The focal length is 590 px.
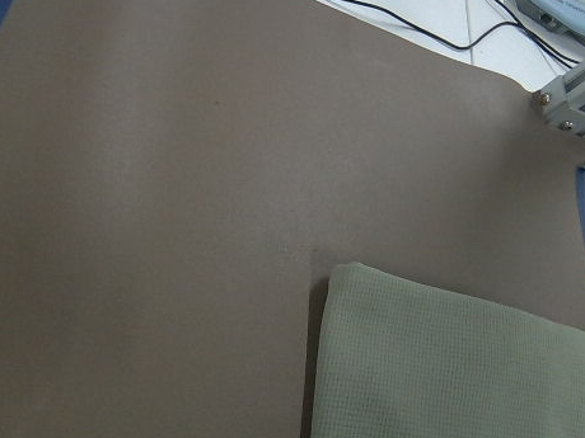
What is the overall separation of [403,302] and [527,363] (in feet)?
0.281

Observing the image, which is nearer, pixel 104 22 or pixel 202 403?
pixel 202 403

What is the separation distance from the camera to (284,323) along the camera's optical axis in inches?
11.39

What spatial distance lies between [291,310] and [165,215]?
3.05 inches

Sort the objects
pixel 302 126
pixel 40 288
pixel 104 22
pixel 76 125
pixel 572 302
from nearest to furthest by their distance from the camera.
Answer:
pixel 40 288 → pixel 76 125 → pixel 104 22 → pixel 302 126 → pixel 572 302

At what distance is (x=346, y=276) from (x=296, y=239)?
0.107 feet

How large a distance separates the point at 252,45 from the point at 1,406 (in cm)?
23.9

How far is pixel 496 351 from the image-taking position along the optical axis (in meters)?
0.336

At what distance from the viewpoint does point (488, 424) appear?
1.033 feet

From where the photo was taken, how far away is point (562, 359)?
0.356 meters

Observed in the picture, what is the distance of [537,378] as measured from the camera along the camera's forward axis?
0.342m

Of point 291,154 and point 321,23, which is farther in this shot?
point 321,23

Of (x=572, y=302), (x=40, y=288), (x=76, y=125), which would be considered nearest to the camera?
(x=40, y=288)

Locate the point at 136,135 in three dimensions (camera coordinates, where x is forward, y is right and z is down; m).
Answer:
(0.297, -0.079, -0.043)

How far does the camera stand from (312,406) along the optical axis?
0.908 ft

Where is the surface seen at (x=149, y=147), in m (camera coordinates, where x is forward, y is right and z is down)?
(0.297, -0.072, -0.036)

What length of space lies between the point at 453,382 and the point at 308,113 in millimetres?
171

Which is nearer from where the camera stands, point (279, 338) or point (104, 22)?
point (279, 338)

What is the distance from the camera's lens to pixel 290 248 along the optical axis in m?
0.309

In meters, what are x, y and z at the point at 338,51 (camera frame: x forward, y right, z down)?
(0.389, 0.031, -0.111)

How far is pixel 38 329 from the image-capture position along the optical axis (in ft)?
0.786

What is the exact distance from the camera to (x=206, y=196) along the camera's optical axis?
0.300m

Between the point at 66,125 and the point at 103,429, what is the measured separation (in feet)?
0.464
